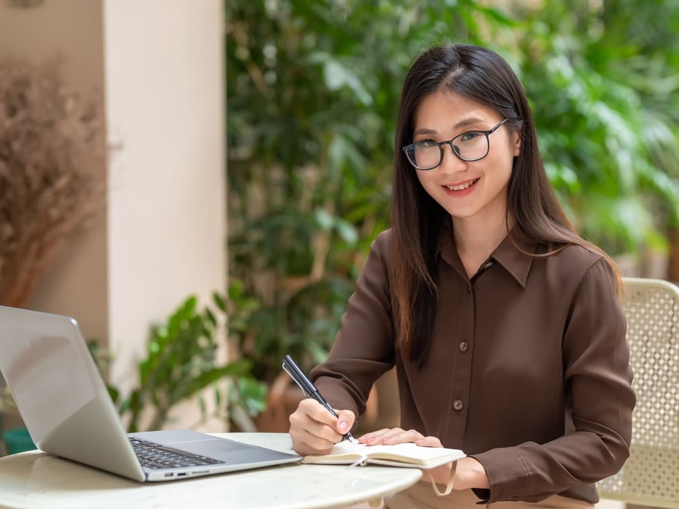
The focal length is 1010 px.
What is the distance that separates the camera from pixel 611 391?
1.52m

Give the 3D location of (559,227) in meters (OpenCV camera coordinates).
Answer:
(0.38, -0.05, 1.72)

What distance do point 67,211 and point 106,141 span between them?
25cm

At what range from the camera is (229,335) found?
349cm

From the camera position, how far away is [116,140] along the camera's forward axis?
294cm

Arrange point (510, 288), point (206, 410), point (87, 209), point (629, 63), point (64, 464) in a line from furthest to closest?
point (629, 63) → point (206, 410) → point (87, 209) → point (510, 288) → point (64, 464)

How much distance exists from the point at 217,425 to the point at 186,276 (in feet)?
1.80

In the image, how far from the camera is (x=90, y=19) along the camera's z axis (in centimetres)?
288

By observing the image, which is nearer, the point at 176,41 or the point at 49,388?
the point at 49,388

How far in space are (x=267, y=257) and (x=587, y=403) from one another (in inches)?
96.7

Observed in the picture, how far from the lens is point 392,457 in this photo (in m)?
1.33

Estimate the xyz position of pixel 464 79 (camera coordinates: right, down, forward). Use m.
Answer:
(0.20, -0.28, 1.62)

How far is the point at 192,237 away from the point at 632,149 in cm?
229

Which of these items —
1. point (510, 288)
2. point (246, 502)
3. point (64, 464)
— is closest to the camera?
point (246, 502)

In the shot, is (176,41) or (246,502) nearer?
(246,502)

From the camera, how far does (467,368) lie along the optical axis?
1658 mm

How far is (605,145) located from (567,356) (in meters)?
3.08

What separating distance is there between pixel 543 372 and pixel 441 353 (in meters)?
0.18

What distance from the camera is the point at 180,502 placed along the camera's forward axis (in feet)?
3.85

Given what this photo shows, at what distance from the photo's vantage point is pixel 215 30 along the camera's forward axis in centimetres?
346

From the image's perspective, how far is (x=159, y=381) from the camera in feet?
9.70

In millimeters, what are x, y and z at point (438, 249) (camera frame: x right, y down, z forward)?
(174, -8, 1764)

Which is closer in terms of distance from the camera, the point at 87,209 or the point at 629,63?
the point at 87,209
